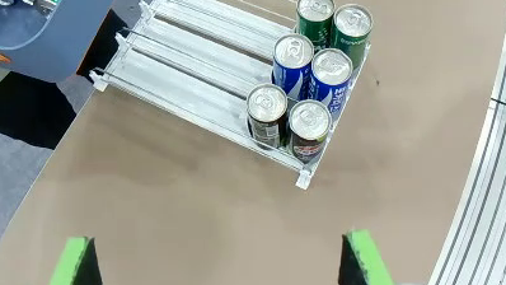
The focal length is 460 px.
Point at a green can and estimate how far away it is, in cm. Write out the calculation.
Location: (315, 6)
Endpoints: (298, 20), (332, 20)
Apparent size = 332 − 298 = 34 px
True size ≈ 4.6 cm
Depth = focal length × true size / apparent size = 460 × 4.6 / 34 = 62.2 cm
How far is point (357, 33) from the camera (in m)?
0.569
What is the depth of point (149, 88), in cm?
72.1
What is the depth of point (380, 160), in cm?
64.0
